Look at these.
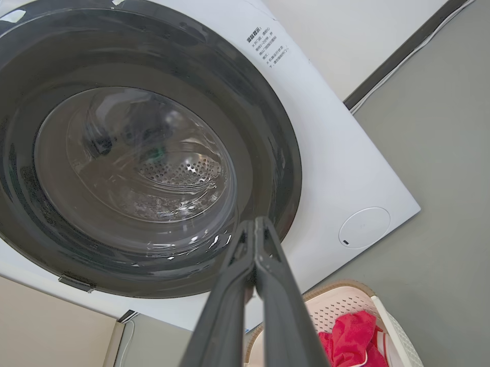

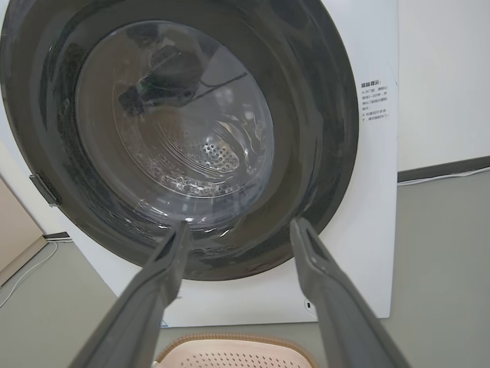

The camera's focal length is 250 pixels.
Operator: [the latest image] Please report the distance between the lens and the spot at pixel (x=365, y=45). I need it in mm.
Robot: approx. 267 mm
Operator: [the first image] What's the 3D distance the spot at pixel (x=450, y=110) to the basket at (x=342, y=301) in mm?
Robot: approx. 503 mm
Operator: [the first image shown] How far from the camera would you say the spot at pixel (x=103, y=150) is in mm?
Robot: approx. 392 mm
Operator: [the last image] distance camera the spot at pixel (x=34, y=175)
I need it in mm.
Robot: approx. 381 mm
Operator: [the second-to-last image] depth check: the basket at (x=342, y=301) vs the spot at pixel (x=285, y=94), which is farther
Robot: the basket at (x=342, y=301)
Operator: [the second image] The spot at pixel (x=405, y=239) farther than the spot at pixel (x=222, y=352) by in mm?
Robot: approx. 200 mm
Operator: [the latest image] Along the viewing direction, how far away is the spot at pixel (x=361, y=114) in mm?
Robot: approx. 303 mm
